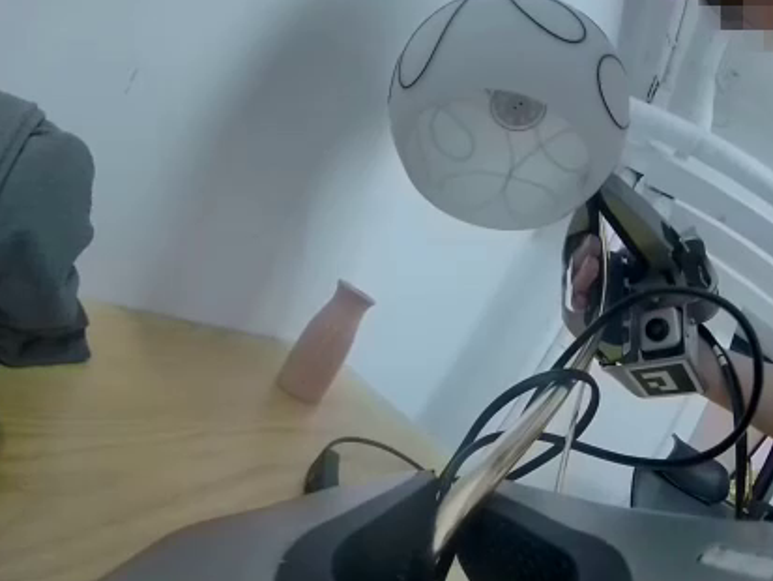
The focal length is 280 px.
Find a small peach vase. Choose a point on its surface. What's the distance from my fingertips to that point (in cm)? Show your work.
Where the fingertips would meet: at (448, 450), depth ≈ 11.0 cm
Small peach vase: at (317, 358), depth ≈ 27.8 cm
Forward = object depth - fingertip depth = 27.8 - 11.0 = 16.8 cm
Right of the fingertips ≈ -12.4 cm
Down from the fingertips ≈ -1.4 cm
Total distance = sqrt(forward^2 + right^2 + down^2) = sqrt(16.8^2 + (-12.4)^2 + (-1.4)^2) = 20.9 cm
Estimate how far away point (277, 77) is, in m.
0.20
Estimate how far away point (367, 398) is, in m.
0.39
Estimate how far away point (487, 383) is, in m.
1.19
